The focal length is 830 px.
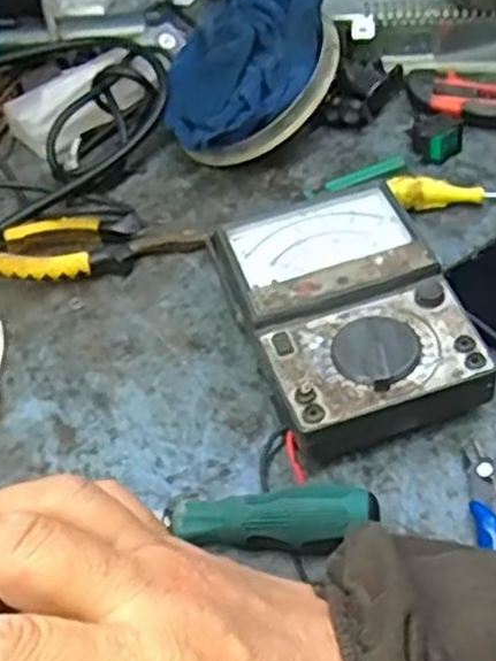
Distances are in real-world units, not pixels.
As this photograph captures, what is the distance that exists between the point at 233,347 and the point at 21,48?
1.193 ft

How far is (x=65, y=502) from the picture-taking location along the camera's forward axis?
0.254m

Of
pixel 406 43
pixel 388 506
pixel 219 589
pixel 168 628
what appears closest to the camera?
pixel 168 628

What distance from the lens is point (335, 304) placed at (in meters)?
0.461

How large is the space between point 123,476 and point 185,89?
0.310 m

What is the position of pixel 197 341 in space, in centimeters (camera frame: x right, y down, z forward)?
(-3.1, 0.7, 51.6)

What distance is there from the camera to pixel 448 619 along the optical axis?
27.0cm

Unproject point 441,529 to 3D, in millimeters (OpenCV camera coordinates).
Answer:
(96, 99, 403)

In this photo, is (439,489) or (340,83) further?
(340,83)

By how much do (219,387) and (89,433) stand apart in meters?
0.078

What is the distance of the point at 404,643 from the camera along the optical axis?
9.67 inches

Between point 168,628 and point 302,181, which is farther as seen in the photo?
point 302,181

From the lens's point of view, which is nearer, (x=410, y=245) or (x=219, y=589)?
(x=219, y=589)

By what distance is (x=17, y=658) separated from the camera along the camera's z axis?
0.211 metres

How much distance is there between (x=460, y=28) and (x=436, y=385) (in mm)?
353

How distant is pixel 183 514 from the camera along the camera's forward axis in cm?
40.6

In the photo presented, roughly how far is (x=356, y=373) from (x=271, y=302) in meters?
0.067

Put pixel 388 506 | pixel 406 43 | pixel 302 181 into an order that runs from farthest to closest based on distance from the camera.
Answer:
pixel 406 43, pixel 302 181, pixel 388 506

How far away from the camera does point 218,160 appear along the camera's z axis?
0.621m

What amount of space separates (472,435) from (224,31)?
0.366 metres

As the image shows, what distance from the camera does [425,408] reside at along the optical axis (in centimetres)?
42.6

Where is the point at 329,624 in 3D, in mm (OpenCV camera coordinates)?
(27, 97, 266)

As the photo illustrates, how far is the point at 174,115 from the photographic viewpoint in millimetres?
627
